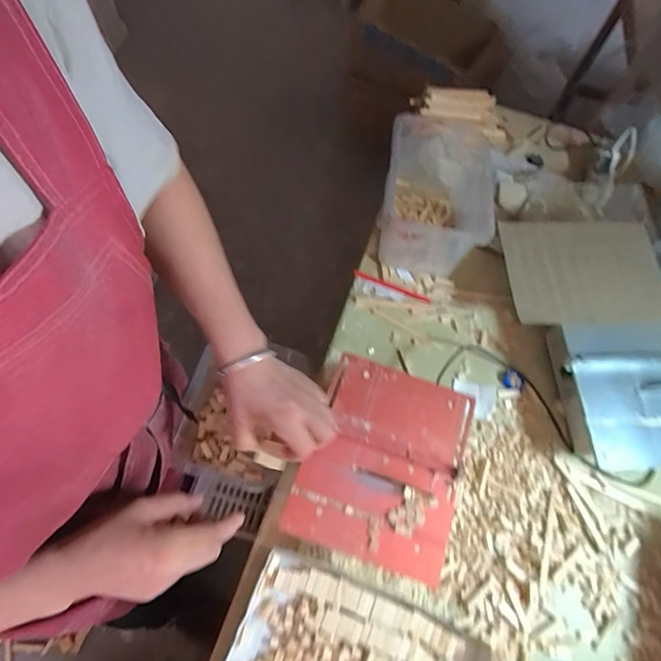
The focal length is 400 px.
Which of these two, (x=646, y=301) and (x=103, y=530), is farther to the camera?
(x=646, y=301)

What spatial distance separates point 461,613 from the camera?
534 mm

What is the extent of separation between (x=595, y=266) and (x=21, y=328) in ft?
2.583

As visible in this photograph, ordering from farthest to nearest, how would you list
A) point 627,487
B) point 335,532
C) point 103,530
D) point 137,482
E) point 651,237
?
1. point 651,237
2. point 627,487
3. point 335,532
4. point 137,482
5. point 103,530

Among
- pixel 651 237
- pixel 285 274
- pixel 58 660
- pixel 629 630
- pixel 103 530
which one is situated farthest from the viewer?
pixel 285 274

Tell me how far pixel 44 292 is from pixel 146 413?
133mm

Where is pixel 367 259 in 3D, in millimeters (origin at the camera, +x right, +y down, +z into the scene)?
(71, -137, 783)

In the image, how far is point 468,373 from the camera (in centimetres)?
70.4

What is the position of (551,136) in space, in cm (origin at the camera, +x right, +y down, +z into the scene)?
(50.3, -44.0, 92.5)

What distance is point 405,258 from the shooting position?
2.576ft

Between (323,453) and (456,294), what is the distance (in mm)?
426

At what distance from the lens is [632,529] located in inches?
23.38

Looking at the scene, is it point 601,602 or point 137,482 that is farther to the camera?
point 601,602

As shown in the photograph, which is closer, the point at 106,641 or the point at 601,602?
the point at 601,602

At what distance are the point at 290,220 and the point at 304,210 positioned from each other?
0.241ft

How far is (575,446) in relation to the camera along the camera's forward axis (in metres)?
0.646

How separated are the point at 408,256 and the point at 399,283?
0.194 feet

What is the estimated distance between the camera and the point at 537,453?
2.086 feet

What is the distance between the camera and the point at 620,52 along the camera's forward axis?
1.041 meters

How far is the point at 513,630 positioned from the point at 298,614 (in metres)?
0.294

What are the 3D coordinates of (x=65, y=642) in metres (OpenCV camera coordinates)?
(-0.664, 0.782, 0.991)

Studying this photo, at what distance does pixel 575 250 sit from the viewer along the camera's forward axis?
0.687 m

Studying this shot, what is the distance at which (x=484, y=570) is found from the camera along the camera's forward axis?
0.558 m
